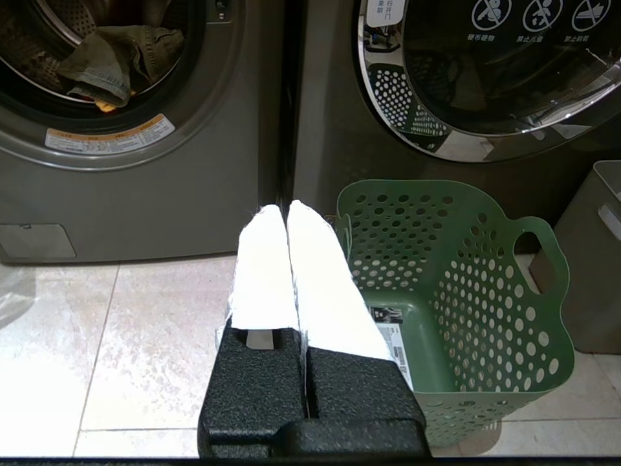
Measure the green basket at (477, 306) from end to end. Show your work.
Actual size ≈ 37.6 cm
Edges: (418, 181), (524, 404)
Size in pixels = √((524 − 418)² + (404 − 181)²) = 247 px
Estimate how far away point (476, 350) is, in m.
0.720
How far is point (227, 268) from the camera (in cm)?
100.4
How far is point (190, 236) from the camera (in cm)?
95.7
